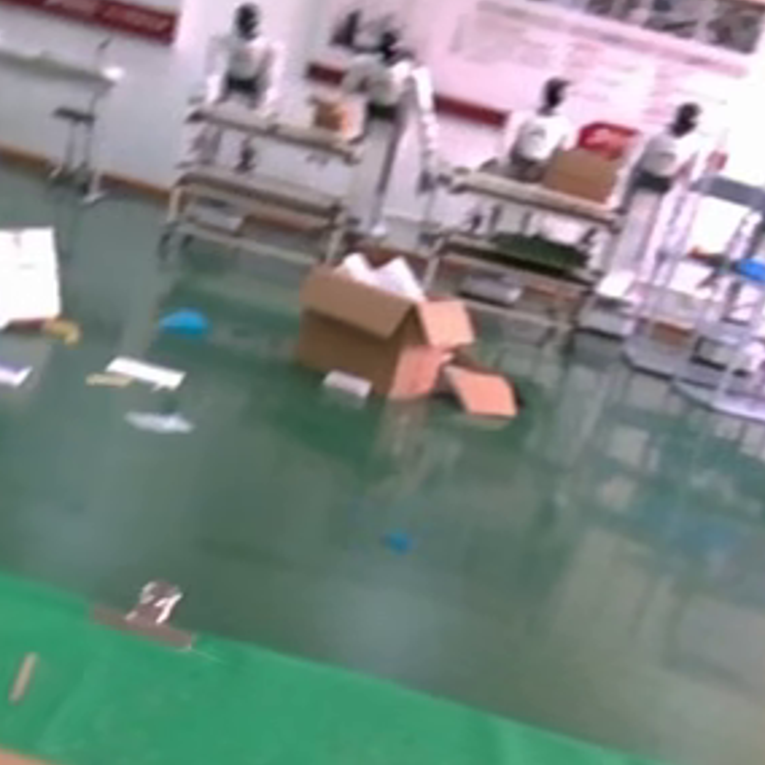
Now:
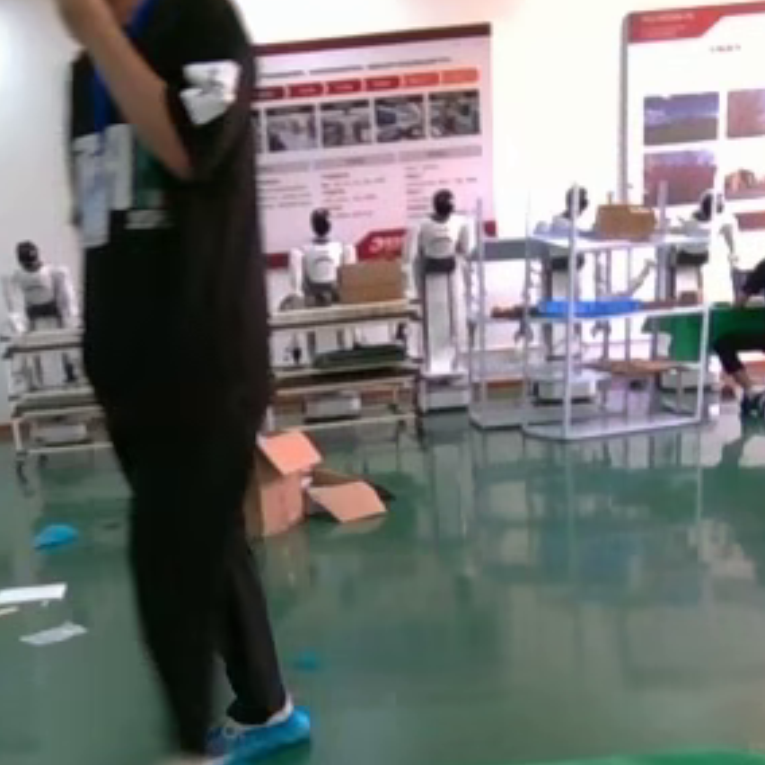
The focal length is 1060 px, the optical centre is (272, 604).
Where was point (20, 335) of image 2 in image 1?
[210, 102]
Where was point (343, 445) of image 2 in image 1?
[485, 331]
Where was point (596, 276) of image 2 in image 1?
out of view
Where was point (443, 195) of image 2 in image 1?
[689, 108]
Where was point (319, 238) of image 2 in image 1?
[545, 109]
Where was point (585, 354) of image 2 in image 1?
[763, 327]
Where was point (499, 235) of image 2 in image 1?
[729, 173]
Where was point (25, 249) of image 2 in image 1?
[247, 12]
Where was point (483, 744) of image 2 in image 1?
[542, 685]
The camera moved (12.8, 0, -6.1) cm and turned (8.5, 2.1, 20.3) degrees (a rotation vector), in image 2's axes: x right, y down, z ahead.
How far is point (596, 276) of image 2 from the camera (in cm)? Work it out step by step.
In image 1: out of view, so can't triangulate
Depth ≈ 572.9 cm
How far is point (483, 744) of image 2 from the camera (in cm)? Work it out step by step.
In image 1: (542, 685)
Lens distortion: small
With the camera's turn undone = (542, 685) rotated by (-8.5, -2.1, -20.3) degrees = (545, 748)
Disparity in x = 545 - 483 = 62 px
Pixels from centre = 545 - 272 = 273 px
Depth = (focal length · move right - pixels from centre · move ahead) / disparity = (1060 · 12.8 - 273 · (-6.1)) / 62 = (13568 - (-1665.3)) / 62 = 15233.3 / 62 = 245.7 cm
